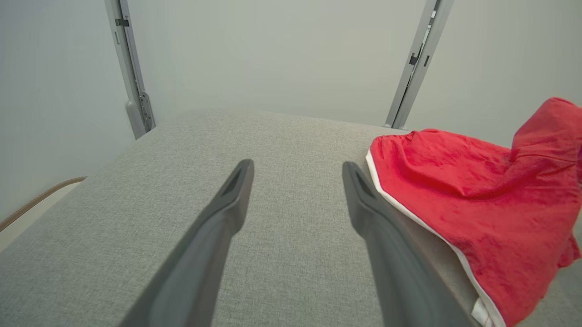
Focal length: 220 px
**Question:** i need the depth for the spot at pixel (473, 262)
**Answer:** roughly 19.6 centimeters

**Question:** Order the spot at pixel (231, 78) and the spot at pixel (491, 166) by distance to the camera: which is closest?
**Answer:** the spot at pixel (491, 166)

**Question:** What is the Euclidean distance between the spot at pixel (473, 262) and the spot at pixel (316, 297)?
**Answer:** roughly 14.8 centimeters

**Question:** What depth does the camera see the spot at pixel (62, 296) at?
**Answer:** roughly 17.0 centimeters

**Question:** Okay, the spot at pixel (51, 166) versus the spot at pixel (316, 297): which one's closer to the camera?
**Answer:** the spot at pixel (316, 297)

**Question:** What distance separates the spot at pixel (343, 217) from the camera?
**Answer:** roughly 25.7 centimeters

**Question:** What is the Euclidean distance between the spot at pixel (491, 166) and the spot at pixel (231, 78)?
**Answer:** roughly 79.2 centimeters

